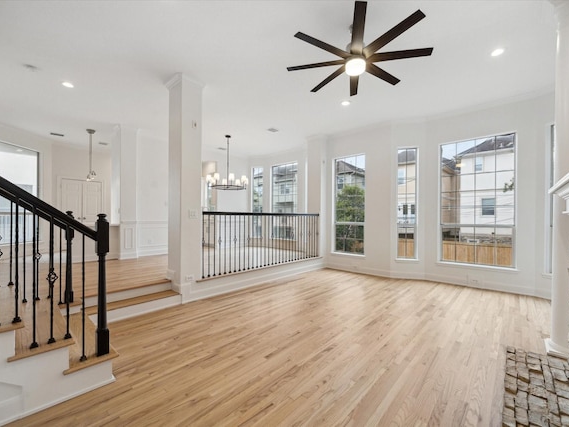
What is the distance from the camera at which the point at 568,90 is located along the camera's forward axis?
2.26m

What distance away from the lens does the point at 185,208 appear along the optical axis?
386 centimetres

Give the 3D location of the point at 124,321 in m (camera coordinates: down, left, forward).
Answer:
(1.31, 1.93, 3.30)

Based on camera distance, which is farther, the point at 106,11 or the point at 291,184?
the point at 291,184

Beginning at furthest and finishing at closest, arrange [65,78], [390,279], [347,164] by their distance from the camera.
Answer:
[347,164], [390,279], [65,78]

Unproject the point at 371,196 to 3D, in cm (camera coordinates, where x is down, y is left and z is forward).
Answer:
(-37, -194, 578)

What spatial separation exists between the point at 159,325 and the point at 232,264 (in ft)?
8.14

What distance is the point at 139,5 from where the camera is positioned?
2.57 meters

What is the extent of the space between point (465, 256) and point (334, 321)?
334 cm

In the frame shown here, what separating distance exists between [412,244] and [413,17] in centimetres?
435

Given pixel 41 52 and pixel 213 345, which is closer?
pixel 213 345

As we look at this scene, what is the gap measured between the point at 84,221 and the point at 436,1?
28.8 feet

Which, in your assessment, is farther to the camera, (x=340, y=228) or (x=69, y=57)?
(x=340, y=228)

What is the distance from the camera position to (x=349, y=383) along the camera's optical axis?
2055mm

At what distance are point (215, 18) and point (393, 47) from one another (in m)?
2.02

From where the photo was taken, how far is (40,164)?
6.69 m

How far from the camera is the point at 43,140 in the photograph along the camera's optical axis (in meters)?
6.71

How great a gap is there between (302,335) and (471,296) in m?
3.13

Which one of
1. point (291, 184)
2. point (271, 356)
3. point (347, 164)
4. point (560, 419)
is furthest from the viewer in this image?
point (291, 184)

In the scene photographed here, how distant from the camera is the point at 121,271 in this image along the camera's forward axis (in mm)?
4714

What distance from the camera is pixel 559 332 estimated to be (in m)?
2.38

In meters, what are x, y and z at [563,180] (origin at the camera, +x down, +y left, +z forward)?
(-0.24, -2.04, 1.86)

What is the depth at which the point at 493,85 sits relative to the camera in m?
3.91
